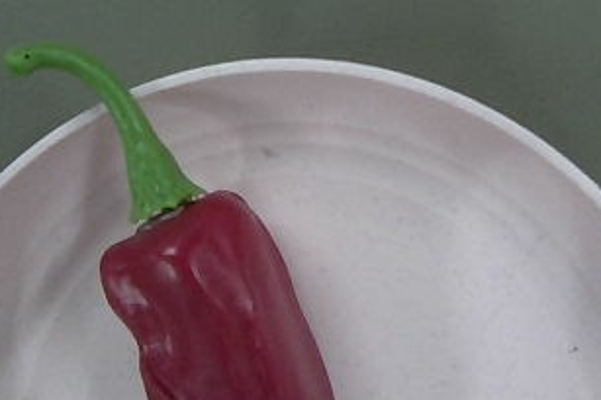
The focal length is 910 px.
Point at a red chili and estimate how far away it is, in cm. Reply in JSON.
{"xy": [200, 285], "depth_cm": 19.7}
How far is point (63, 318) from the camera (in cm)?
23.7
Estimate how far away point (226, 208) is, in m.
0.205
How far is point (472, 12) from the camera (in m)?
0.236
